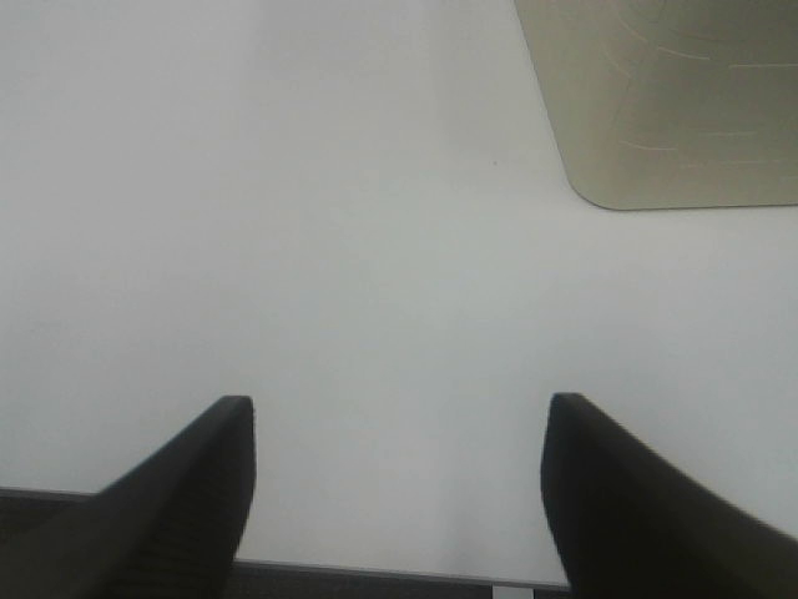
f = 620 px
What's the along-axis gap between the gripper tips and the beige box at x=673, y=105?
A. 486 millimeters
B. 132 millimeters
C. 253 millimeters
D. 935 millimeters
C. 253 millimeters
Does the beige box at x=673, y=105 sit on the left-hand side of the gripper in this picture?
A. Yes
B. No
B. No
